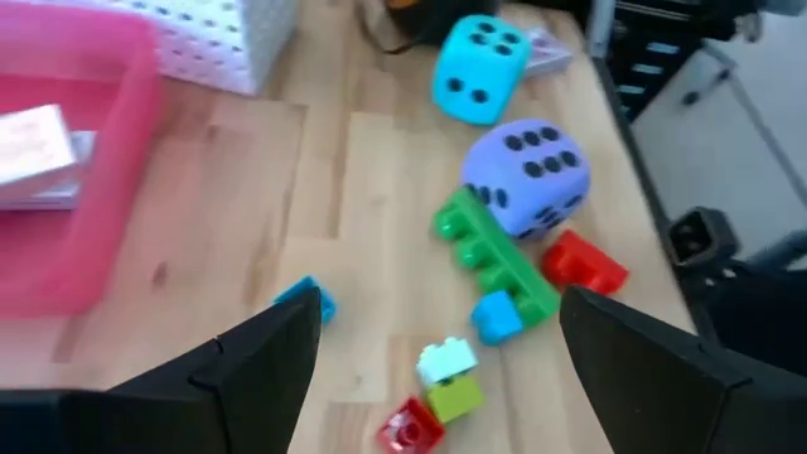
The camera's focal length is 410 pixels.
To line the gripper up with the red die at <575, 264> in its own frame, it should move 13.0 centimetres to the right and 8.7 centimetres down.
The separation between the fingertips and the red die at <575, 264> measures 26.6 centimetres.
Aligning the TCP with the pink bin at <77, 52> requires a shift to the left.
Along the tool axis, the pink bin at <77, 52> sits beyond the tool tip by 29.9 centimetres.
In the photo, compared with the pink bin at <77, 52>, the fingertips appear lower.
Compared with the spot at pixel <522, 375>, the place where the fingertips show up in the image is higher.
